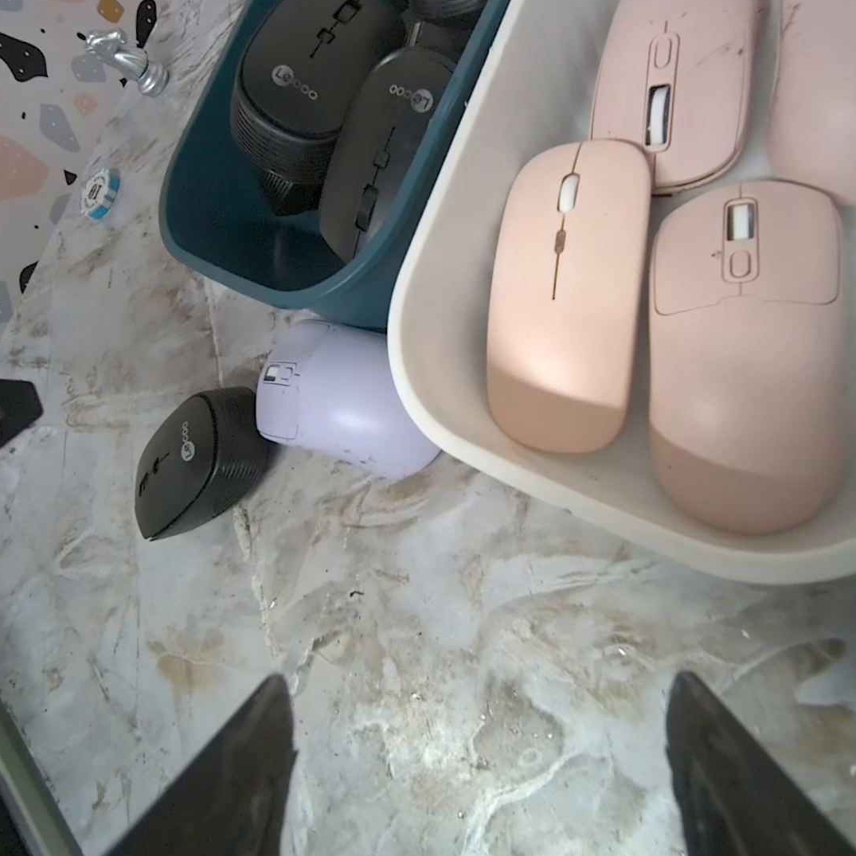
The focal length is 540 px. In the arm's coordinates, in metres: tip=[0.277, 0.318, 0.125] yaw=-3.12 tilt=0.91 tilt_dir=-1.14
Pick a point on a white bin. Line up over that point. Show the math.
White bin: at (804, 562)
Spot straight below the gripper: (624, 660)
Offset right in the image ≈ 0.056 m
Offset up in the image ≈ 0.024 m
Image right, in the arm's axes = (cos(yaw), sin(yaw)) = (cos(-3.12), sin(-3.12)) = (-1.000, -0.022)
Image up, in the arm's axes = (-sin(yaw), cos(yaw)) = (0.022, -1.000)
Move = offset right · image right + offset up · image up = 0.056 · (-1.000, -0.022) + 0.024 · (0.022, -1.000) = (-0.055, -0.025) m
Target = tip + move = (0.277, 0.318) + (-0.055, -0.025) = (0.222, 0.293) m
Length of the move = √((-0.055)² + (-0.025)²) = 0.060 m
Lined up already (within 0.02 m)? 0.060 ≥ 0.02, so no
